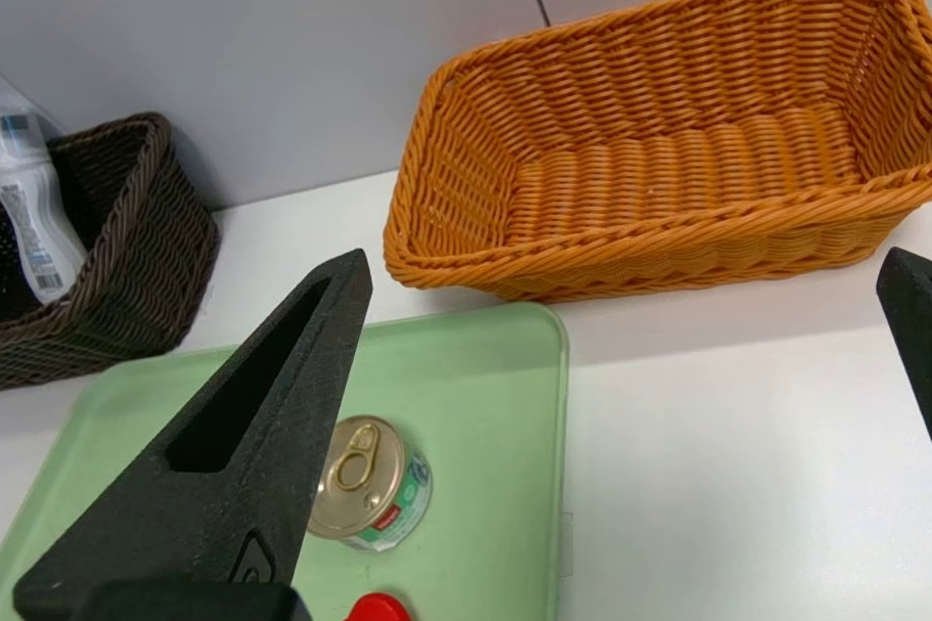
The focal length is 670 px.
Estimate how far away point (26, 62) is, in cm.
48.3
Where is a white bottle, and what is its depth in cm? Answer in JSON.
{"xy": [25, 180], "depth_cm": 50.0}
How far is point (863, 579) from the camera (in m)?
0.28
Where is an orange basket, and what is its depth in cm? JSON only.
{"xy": [698, 139], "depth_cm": 45.1}
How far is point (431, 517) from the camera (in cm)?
35.8
